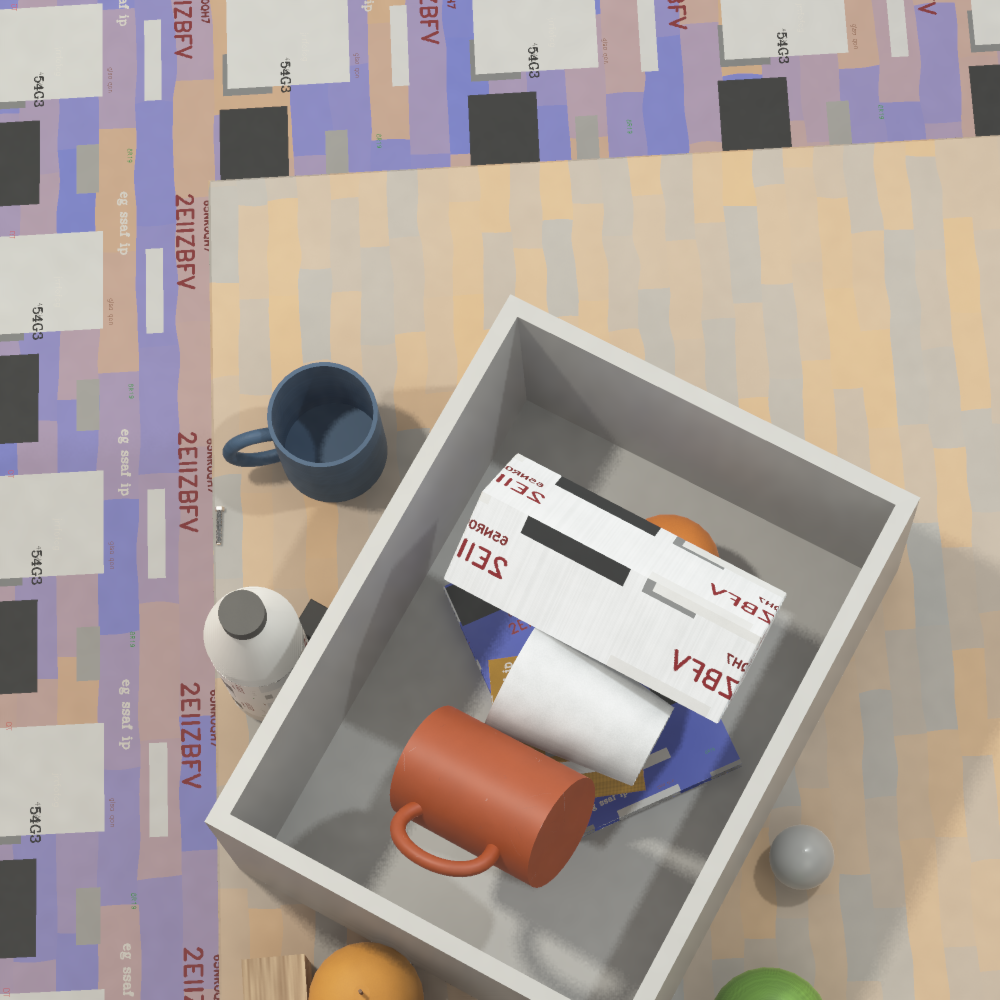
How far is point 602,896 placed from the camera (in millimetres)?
1980

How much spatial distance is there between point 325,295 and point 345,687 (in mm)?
310

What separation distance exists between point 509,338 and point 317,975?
1.437 ft

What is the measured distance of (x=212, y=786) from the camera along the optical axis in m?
2.954

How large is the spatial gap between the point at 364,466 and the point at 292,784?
0.227 meters

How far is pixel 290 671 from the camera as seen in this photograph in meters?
1.932

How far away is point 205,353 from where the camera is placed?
3.092 metres

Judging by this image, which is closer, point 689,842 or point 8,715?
point 689,842

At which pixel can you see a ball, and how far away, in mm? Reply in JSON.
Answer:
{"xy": [801, 857], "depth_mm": 1941}

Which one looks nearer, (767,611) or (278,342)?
(767,611)

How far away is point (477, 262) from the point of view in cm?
212.4

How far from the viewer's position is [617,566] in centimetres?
182.8

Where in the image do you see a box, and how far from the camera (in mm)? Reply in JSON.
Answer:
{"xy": [614, 586], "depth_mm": 1833}

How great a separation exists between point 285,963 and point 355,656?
0.683 feet

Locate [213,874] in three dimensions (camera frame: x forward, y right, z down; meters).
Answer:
(2.927, -0.286, 0.374)

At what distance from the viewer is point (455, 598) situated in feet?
6.677

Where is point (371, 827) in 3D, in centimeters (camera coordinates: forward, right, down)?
(200.1, -8.8, 22.4)

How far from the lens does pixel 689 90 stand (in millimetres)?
3156

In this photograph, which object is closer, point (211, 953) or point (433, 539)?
point (433, 539)
